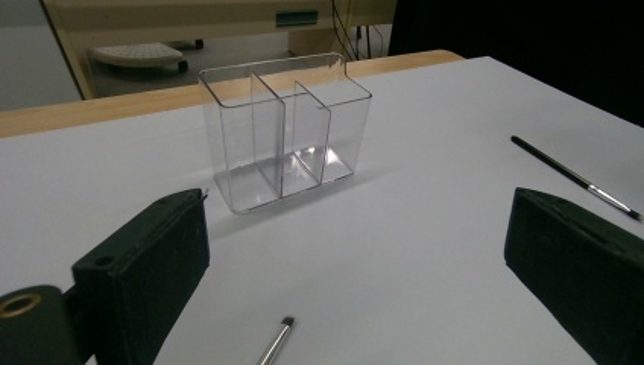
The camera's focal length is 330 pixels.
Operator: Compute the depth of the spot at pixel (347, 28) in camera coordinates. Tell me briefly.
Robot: About 169.7 cm.
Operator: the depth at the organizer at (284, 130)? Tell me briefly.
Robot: It's roughly 24.0 cm from the lens.
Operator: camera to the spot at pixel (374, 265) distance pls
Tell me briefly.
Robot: It's roughly 25.1 cm from the lens.
